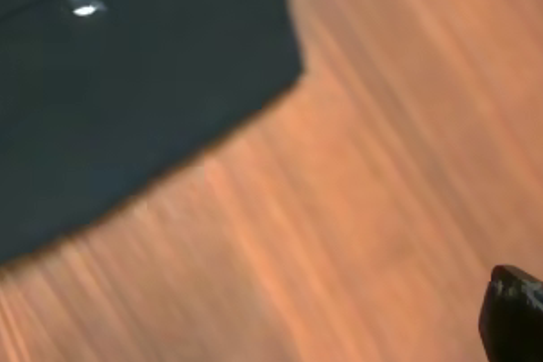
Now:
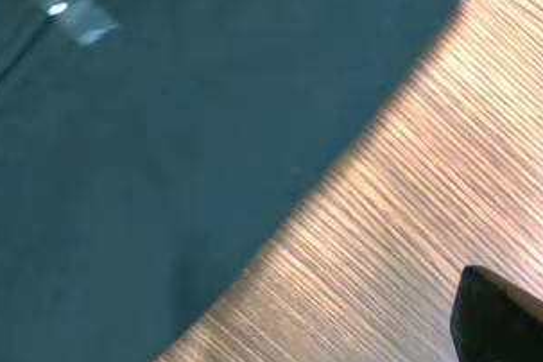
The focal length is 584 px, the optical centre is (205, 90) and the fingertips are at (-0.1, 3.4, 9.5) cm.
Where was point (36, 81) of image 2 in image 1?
[36, 25]
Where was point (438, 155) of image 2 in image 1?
[260, 169]
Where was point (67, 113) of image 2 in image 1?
[47, 54]
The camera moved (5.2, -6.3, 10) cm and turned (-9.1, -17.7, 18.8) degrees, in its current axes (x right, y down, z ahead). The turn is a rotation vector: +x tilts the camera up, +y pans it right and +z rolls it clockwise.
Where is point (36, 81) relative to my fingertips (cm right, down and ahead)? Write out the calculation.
In image 1: (36, 25)
Lens distortion: small
Corrected for the turn = (36, 25) rotated by (9.1, 17.7, -18.8) degrees = (190, -37)
Parallax in x = 190 − 36 = 154 px
Pixels from centre = 190 − 205 = -15 px
Depth = (focal length × move right − pixels from centre × move ahead) ÷ parallax = (584 × 5.2 − (-15) × 10) ÷ 154 = (3036.8 − (-150)) ÷ 154 = 3186.8 ÷ 154 = 20.7 cm
Right of the camera = (x − centre x) × depth ÷ focal length = (36 − 205) × 20.7 ÷ 584 = -6.0 cm
Down from the camera = (y − centre y) × depth ÷ focal length = (81 − 90) × 20.7 ÷ 584 = -0.3 cm
From the fingertips = (right, down, depth) − fingertips = (-6.0, -0.3, 20.7) − (-0.1, 3.4, 9.5) = (-5.9, -3.7, 11.2) cm
If I closed now, would that point be between the fingertips? no
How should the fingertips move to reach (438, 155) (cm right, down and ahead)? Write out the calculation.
In image 1: (260, 169)
Lens distortion: small
Corrected for the turn = (260, 169) rotated by (9.1, 17.7, -18.8) degrees = (459, 25)
Parallax in y = 25 − 155 = -130 px
Pixels from centre = 25 − 90 = -65 px
Depth = (focal length × move down − pixels from centre × move ahead) ÷ parallax = (584 × (-6.3) − (-65) × 10) ÷ (-130) = (-3679.2 − (-650)) ÷ (-130) = -3029.2 ÷ (-130) = 23.3 cm
Right of the camera = (x − centre x) × depth ÷ focal length = (438 − 205) × 23.3 ÷ 584 = 9.3 cm
Down from the camera = (y − centre y) × depth ÷ focal length = (155 − 90) × 23.3 ÷ 584 = 2.6 cm
From the fingertips = (right, down, depth) − fingertips = (9.3, 2.6, 23.3) − (-0.1, 3.4, 9.5) = (9.4, -0.8, 13.8) cm
If I closed now, would that point be between the fingertips? no
